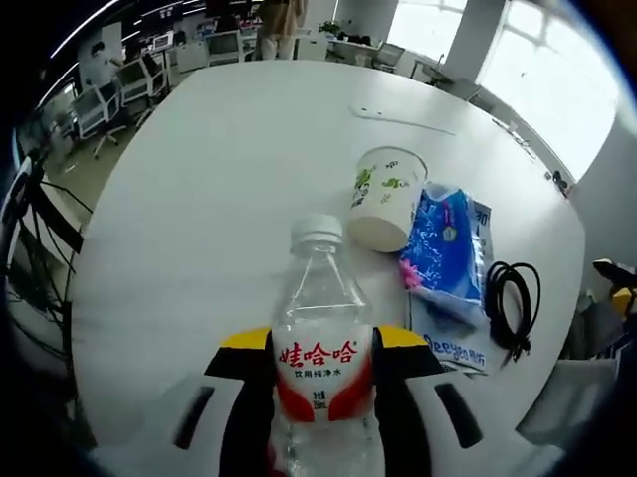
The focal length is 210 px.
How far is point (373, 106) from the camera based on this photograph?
0.392 metres

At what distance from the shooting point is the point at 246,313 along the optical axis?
14.2cm

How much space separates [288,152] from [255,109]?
156 mm

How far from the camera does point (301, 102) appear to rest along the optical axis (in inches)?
13.69

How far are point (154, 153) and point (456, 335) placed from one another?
1.431ft

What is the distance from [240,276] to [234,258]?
0.017 m

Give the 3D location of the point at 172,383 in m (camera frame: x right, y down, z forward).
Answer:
(-0.116, 0.111, 0.097)

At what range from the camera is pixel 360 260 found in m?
0.182

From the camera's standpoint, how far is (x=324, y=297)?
0.093 metres

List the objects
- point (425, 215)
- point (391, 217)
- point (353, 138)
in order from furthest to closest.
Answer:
point (353, 138), point (425, 215), point (391, 217)

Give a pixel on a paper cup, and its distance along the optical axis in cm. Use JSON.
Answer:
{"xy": [386, 198], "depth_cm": 15.1}

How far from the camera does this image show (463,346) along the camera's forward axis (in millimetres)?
134

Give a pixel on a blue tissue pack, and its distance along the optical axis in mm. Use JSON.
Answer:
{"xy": [443, 249], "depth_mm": 171}

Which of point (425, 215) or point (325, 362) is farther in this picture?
point (425, 215)

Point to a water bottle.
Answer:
[322, 349]

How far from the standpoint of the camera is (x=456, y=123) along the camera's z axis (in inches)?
19.37

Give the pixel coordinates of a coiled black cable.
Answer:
(513, 302)

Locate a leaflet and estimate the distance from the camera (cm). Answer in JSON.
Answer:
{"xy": [453, 343], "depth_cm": 13.2}

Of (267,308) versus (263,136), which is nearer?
(267,308)

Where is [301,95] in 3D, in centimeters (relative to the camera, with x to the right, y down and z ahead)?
(-5.1, -29.9, 37.1)

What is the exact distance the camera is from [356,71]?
626 millimetres

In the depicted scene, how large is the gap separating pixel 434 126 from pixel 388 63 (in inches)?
107.47
